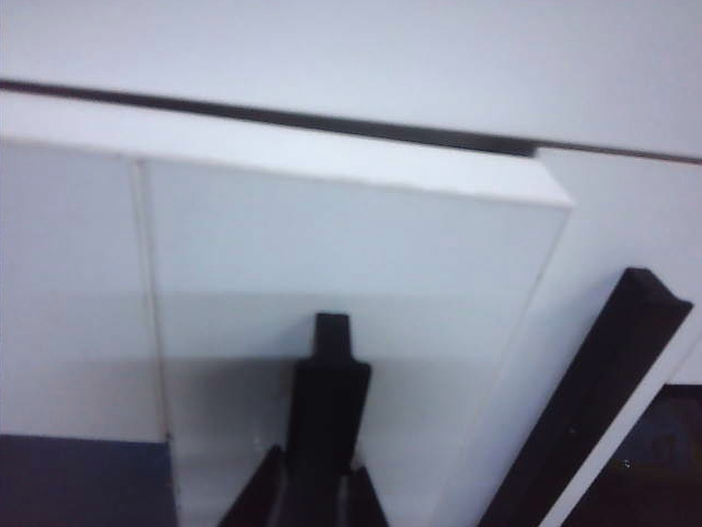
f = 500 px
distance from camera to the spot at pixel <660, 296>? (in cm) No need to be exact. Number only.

10

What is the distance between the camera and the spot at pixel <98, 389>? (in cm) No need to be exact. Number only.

10

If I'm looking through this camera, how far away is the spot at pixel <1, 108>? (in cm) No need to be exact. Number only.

8

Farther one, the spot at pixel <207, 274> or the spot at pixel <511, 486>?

spot at pixel <511, 486>

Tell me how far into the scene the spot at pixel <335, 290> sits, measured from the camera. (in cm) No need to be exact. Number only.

9

